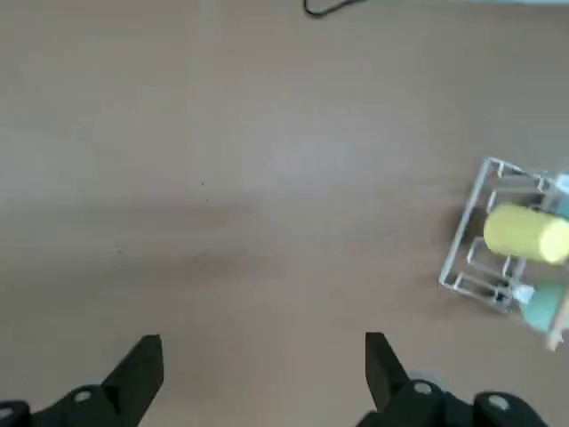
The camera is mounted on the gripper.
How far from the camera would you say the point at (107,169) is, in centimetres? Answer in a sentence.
The distance between the lens and the point at (107,169) is 53 centimetres.
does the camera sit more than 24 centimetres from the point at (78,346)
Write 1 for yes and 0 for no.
1
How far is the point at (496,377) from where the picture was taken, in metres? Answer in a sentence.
The z-distance from the camera to the point at (496,377) is 0.62 metres.
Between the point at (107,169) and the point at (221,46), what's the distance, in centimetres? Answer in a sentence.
The Euclidean distance from the point at (107,169) to the point at (221,46) measures 26 centimetres.
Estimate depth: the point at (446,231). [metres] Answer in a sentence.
The point at (446,231) appears at a camera distance of 0.58 metres.
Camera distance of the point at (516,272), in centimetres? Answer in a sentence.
Looking through the camera, the point at (516,272) is about 59 centimetres away.
